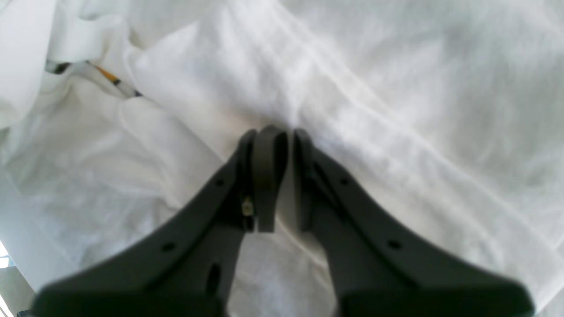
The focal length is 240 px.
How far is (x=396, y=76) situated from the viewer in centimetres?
11.6

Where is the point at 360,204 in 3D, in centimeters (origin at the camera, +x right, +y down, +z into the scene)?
(2.3, 1.4, 7.3)

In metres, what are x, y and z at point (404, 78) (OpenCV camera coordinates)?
(0.059, -0.039, 0.116)

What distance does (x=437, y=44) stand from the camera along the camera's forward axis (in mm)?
112

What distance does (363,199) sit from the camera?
0.245 feet

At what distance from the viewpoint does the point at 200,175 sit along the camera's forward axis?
13.3cm

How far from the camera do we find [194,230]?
0.063m

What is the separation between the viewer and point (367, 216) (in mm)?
68

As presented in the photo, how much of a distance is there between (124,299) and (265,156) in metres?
0.059

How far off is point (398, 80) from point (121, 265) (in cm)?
12.7

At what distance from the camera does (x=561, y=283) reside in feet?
0.304

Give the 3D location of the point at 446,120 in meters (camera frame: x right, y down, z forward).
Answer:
(0.076, -0.018, 0.112)

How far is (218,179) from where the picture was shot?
86 mm

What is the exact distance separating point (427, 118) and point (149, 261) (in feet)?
0.396

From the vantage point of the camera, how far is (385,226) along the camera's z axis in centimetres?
6.4
